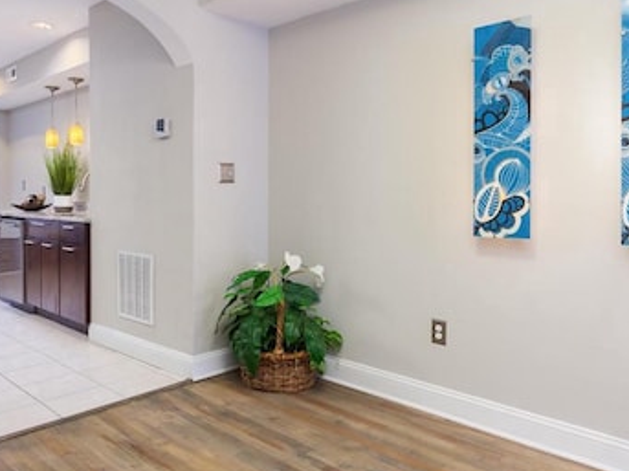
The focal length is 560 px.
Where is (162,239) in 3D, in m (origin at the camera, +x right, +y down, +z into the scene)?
(-1.03, 0.01, 3.78)

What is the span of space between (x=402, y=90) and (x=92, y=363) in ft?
8.97

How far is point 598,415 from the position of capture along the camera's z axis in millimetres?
2527

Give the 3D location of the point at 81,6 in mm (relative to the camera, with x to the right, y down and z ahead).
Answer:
(-1881, -1855, 4348)

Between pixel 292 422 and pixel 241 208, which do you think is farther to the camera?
pixel 241 208

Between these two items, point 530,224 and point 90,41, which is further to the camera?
point 90,41

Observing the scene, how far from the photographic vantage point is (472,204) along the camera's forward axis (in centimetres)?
286

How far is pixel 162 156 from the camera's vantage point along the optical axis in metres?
3.73

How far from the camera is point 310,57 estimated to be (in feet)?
11.6

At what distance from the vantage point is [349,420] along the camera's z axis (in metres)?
3.01

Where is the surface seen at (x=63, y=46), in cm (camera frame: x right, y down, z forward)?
(-247, -186, 532)

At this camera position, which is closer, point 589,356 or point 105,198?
point 589,356

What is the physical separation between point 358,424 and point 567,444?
0.97 metres

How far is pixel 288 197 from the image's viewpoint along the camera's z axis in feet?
12.4

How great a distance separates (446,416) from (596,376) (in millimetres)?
814

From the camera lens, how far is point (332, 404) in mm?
3230

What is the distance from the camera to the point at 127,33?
396 centimetres

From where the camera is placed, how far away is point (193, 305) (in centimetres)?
357

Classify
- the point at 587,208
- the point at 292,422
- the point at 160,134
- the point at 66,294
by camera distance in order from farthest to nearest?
the point at 66,294, the point at 160,134, the point at 292,422, the point at 587,208

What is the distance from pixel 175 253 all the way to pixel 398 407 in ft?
5.51

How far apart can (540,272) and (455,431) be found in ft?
2.96

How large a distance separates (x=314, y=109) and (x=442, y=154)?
0.98m

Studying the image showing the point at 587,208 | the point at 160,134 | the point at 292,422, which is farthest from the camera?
the point at 160,134
